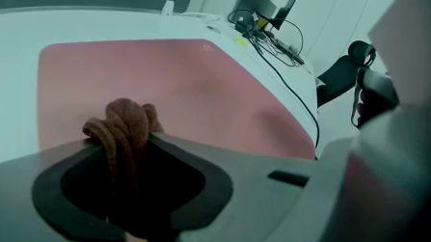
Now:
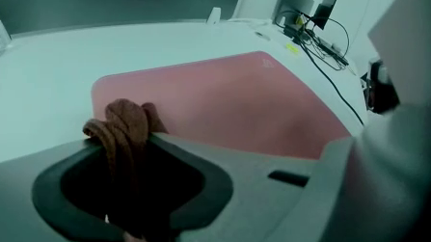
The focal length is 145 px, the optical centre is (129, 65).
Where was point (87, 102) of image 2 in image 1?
[35, 65]
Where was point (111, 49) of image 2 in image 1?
[65, 27]
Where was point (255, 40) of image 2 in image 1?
[205, 31]
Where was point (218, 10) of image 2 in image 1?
[171, 3]
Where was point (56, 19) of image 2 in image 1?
[22, 0]
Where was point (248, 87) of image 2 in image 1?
[181, 63]
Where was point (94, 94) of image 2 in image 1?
[41, 58]
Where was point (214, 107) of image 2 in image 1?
[143, 72]
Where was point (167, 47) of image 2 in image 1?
[115, 29]
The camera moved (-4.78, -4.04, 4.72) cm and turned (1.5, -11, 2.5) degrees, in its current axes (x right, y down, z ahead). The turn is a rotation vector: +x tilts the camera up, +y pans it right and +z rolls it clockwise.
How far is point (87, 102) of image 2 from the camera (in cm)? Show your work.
Same point in image 1: (35, 65)
Lens distortion: too large to triangulate
Estimated depth ≈ 17.4 cm
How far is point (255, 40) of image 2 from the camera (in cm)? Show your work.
Same point in image 1: (205, 31)
Lens distortion: too large to triangulate
Estimated depth ≈ 37.4 cm
